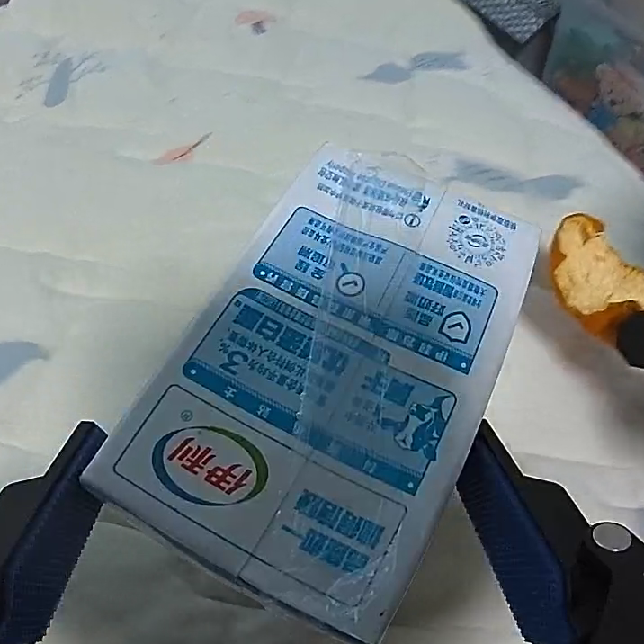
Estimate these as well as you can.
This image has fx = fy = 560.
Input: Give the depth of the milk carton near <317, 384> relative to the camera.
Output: About 11 cm.
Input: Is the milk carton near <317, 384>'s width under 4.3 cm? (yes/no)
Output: No.
